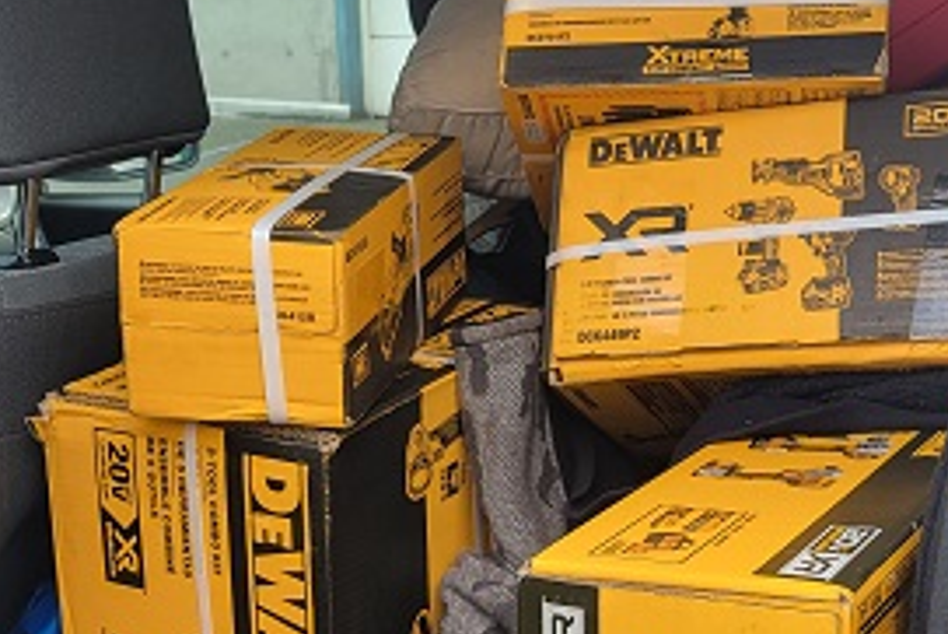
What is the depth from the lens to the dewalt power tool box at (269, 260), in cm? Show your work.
Edges: (117, 275), (464, 275)
True size across the view ≈ 26.2 cm
Size in pixels = 464 − 117 = 347 px
Focal length ≈ 1930 px
Distance = focal length × true size / size in pixels = 1930 × 26.2 / 347 = 145.7 cm
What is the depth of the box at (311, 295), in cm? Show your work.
Edges: (117, 273), (464, 273)
True size across the view ≈ 26.1 cm
Size in pixels = 464 − 117 = 347 px
Distance = focal length × true size / size in pixels = 1930 × 26.1 / 347 = 145.2 cm
